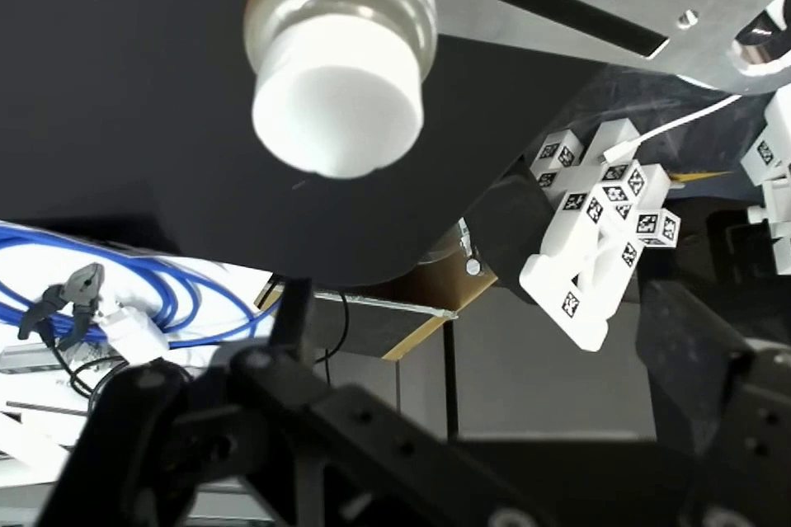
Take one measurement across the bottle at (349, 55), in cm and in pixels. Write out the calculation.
True size ≈ 4.7 cm
Opposite edges: (247, 55), (435, 55)
Apparent size = 435 - 247 = 188 px
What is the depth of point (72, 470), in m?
0.085
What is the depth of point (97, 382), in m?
0.652
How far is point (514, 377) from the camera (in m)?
1.595
